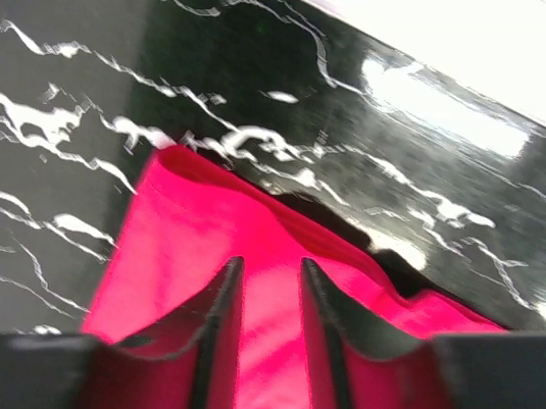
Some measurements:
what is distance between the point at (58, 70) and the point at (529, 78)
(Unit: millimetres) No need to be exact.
196
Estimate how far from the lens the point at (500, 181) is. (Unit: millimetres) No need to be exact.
179
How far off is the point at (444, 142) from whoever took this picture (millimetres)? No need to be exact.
173
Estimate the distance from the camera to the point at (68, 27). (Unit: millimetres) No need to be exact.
166
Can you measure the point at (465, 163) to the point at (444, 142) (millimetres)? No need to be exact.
15
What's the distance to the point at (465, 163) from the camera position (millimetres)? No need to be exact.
177
